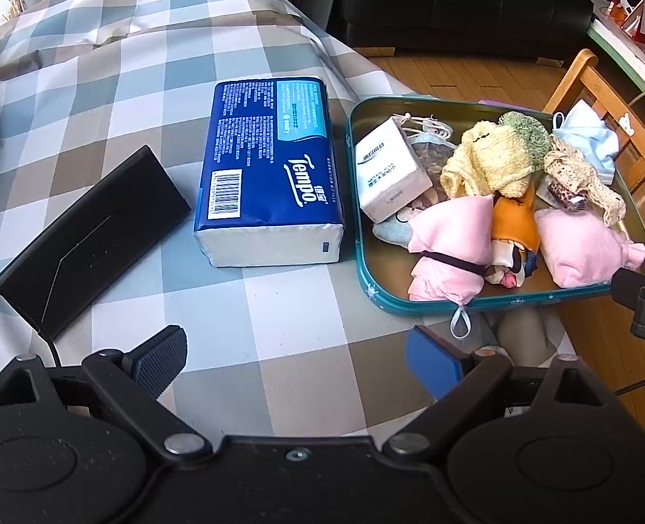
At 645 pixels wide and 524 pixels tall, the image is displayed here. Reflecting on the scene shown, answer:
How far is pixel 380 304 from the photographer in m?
0.267

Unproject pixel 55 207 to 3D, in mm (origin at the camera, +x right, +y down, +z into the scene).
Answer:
(-257, -50, 302)

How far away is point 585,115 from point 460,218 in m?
0.247

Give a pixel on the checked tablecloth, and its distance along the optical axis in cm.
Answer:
(39, 113), 36.4 cm

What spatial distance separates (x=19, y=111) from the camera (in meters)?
0.357

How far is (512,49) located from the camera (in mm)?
1092

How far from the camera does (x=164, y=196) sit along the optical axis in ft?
0.922

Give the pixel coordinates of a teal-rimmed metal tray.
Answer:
[495,305]

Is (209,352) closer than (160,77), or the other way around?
(209,352)

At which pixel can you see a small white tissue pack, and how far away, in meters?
[390, 169], 0.264 meters

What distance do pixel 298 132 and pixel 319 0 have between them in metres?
0.952

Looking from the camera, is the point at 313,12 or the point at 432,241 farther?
the point at 313,12

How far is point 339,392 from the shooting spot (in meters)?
0.249

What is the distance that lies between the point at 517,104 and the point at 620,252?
3.293ft

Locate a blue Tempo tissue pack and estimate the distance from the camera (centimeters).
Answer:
[272, 169], 25.4 centimeters

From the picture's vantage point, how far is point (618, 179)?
12.40 inches

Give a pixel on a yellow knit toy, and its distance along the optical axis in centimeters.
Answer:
[487, 162], 26.5 centimeters

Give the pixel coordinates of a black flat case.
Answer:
[90,241]

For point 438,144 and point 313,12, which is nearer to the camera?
point 438,144

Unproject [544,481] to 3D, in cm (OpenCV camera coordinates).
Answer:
(3.7, 3.6, 4.7)

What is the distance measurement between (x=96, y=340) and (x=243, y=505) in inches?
10.14

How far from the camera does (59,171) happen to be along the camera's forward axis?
12.69 inches

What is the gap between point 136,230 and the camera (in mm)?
272
